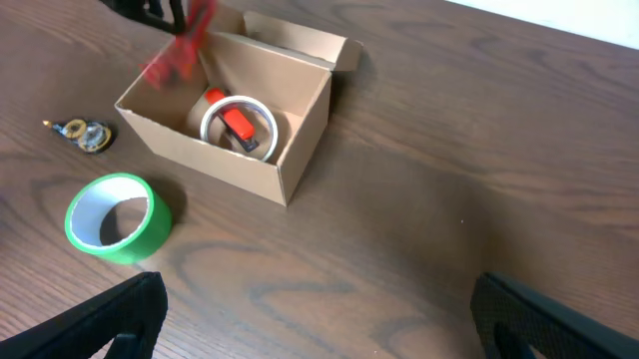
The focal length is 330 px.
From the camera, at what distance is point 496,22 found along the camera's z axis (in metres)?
0.549

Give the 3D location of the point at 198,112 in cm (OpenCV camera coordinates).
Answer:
(-16.6, -9.2, 45.3)

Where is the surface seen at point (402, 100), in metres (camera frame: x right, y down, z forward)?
(0.125, -0.113, 0.469)

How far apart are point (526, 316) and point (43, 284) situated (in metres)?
0.449

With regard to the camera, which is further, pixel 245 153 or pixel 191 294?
pixel 245 153

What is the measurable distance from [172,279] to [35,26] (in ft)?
1.664

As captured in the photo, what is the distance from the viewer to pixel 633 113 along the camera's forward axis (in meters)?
0.463

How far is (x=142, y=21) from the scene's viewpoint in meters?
0.250

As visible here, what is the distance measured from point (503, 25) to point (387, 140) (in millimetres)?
324

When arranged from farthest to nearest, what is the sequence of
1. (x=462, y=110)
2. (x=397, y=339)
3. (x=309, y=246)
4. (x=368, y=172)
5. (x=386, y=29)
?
(x=386, y=29)
(x=462, y=110)
(x=368, y=172)
(x=309, y=246)
(x=397, y=339)

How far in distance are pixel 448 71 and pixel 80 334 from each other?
53.6 cm

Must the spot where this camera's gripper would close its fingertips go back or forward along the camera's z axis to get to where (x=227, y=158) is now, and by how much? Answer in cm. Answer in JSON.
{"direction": "forward", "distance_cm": 22.9}

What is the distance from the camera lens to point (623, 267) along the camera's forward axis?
14.30 inches

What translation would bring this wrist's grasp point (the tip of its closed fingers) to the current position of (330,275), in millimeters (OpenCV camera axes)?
(16, 73, 261)

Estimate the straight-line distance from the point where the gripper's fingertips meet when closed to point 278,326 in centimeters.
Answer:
26.8

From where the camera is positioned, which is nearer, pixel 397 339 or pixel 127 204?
pixel 397 339

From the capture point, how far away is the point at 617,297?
0.349m

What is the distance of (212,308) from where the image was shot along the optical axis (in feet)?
1.112

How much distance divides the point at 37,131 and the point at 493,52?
0.684 meters

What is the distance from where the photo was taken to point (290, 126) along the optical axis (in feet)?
1.466

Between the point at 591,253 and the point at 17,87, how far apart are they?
2.608 ft

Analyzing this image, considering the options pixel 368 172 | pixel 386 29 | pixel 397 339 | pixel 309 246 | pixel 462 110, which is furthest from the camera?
pixel 386 29

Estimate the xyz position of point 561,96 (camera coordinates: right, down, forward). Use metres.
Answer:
(0.364, -0.122, 0.476)

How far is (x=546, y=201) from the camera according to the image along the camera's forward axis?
0.399 meters

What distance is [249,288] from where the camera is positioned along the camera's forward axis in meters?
0.349

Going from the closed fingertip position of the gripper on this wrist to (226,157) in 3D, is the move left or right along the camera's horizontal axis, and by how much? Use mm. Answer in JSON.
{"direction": "left", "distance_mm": 89}

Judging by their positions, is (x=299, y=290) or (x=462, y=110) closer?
(x=299, y=290)
